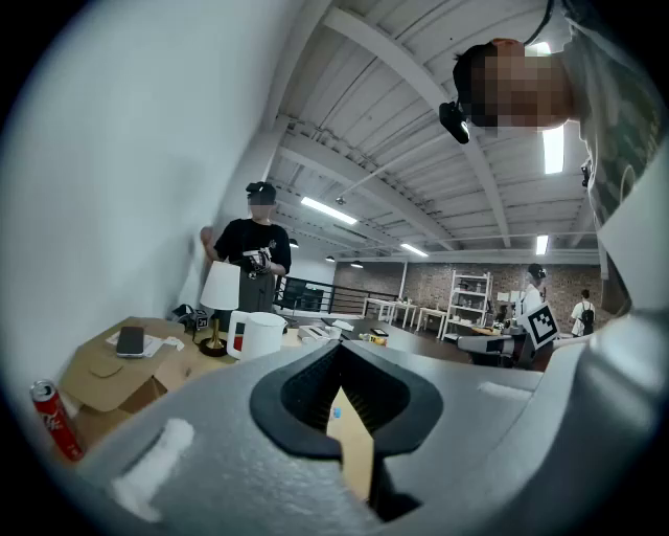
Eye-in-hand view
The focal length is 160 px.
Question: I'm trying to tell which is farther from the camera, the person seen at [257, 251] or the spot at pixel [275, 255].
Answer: The spot at pixel [275, 255].

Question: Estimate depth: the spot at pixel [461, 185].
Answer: 2.10 m.

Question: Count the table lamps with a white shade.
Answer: There is one table lamp with a white shade.

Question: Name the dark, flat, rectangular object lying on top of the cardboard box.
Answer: A smartphone.

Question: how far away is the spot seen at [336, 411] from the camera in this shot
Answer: 0.40 m.

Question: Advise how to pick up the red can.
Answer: Grip its sides gently and keep it upright.

